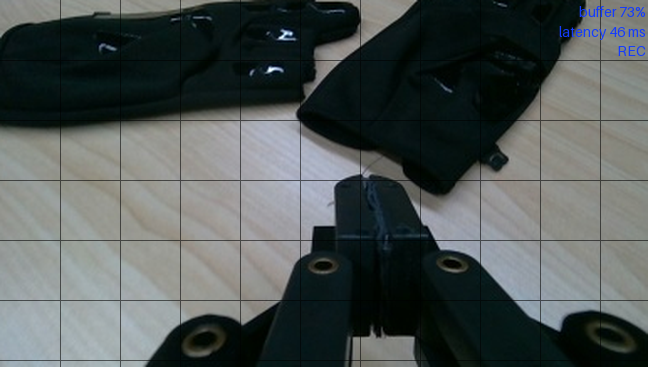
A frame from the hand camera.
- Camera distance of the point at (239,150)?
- It's 7.7 in away.
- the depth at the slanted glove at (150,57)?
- 8.4 in or so.
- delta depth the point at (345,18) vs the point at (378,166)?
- The gap is 1.8 in.
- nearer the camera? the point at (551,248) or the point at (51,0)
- The nearer one is the point at (551,248).
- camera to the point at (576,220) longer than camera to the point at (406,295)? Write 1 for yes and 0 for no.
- 1
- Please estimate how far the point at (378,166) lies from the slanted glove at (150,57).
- Just about 5.8 in.
